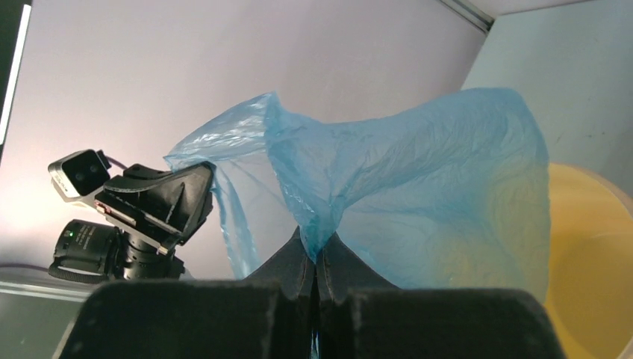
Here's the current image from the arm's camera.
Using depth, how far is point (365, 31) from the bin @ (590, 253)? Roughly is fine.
0.64 meters
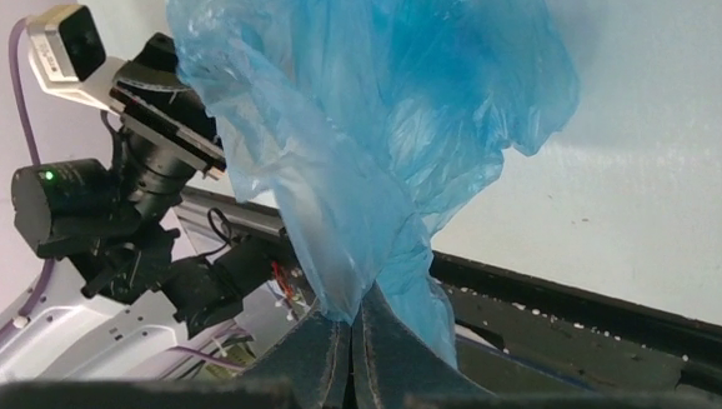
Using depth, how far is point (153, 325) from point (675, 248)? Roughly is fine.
0.52 meters
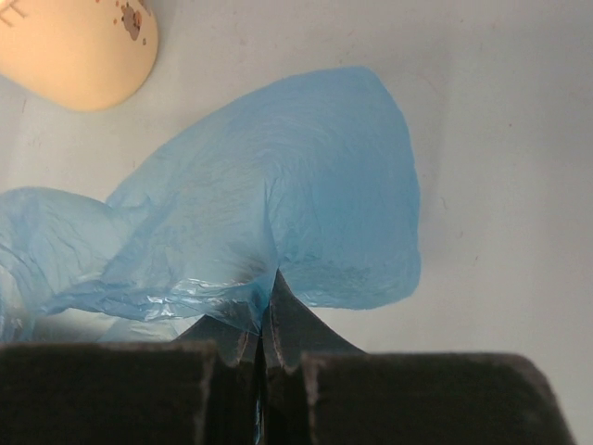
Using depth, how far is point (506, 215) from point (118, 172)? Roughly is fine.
0.51 meters
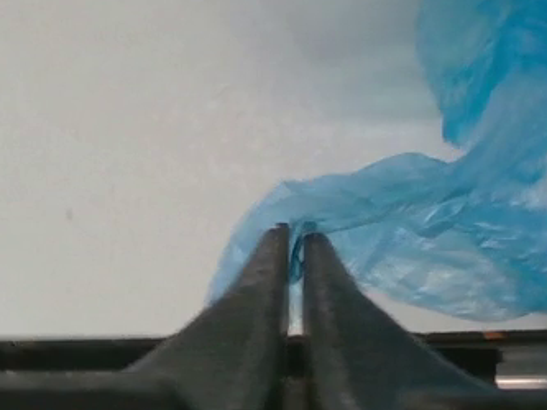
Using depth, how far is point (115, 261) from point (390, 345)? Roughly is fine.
0.31 meters
